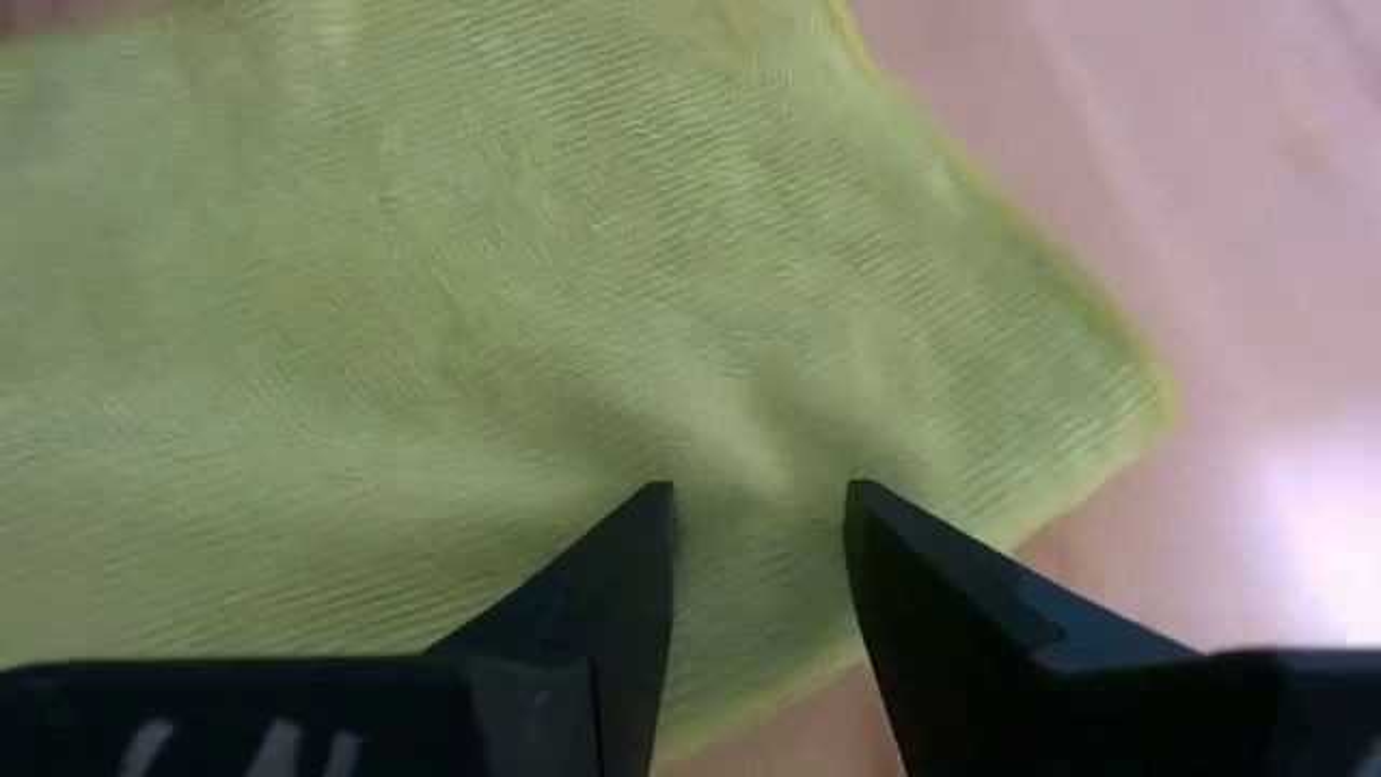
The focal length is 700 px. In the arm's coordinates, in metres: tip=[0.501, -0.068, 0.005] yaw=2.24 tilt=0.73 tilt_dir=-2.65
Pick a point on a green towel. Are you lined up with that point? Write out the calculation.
Green towel: at (467, 260)
Where the gripper would land, going straight down: (754, 515)
Offset right in the image ≈ -0.050 m
Offset up in the image ≈ 0.042 m
Image right, in the arm's axes = (cos(yaw), sin(yaw)) = (cos(2.24), sin(2.24)) = (-0.620, 0.784)
Image up, in the arm's axes = (-sin(yaw), cos(yaw)) = (-0.784, -0.620)
Move = offset right * image right + offset up * image up = -0.050 * (-0.620, 0.784) + 0.042 * (-0.784, -0.620) = (-0.002, -0.065) m
Goal = tip + move = (0.501, -0.068) + (-0.002, -0.065) = (0.499, -0.133) m
Distance to move = sqrt((-0.002)^2 + (-0.065)^2) = 0.065 m
Lined up (within 0.02 m)? 0.065 >= 0.02, so no
